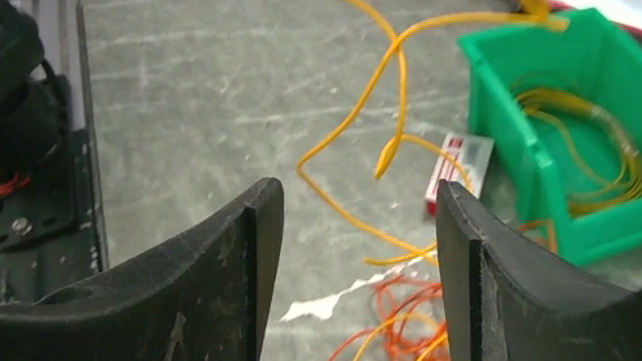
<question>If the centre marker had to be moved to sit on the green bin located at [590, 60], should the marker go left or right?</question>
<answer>right</answer>
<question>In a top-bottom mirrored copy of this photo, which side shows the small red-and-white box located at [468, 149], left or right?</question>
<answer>right</answer>
